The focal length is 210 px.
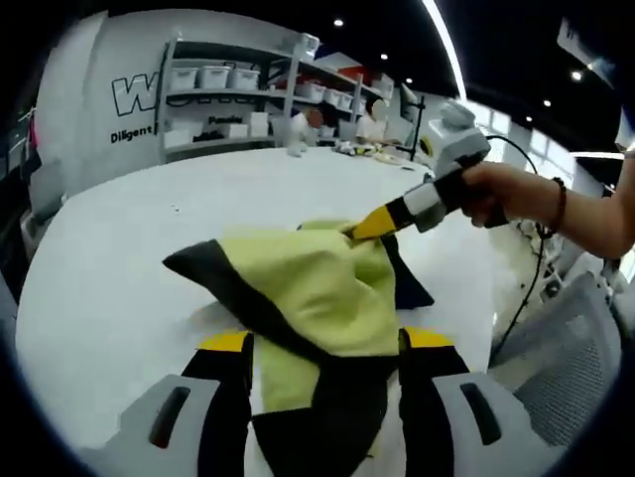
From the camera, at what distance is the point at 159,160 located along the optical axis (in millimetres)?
776

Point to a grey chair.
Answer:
(579, 368)

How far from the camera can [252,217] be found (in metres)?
0.389

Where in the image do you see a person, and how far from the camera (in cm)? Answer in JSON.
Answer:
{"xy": [311, 121], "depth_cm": 160.1}

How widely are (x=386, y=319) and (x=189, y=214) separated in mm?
400

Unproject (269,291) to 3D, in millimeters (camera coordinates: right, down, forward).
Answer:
(-41, 42, 158)

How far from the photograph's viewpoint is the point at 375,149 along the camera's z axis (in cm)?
138.1

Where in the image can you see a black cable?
(531,287)

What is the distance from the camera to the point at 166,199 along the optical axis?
1.348 feet

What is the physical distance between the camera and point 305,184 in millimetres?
606

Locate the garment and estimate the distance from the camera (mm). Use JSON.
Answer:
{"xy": [307, 287], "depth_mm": 159}

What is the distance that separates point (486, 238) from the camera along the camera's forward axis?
475 mm

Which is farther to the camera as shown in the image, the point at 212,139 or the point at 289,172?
the point at 212,139

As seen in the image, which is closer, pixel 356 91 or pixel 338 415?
pixel 338 415

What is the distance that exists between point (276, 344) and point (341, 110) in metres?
3.633

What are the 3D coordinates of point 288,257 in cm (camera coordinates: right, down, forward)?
(-2.6, 1.5, 16.1)

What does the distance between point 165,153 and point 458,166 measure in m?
2.092

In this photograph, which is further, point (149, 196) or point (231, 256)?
point (149, 196)

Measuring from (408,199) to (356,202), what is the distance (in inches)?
13.91

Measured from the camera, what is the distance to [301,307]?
0.153 m

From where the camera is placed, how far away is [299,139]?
1.585 m

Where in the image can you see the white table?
(119, 269)
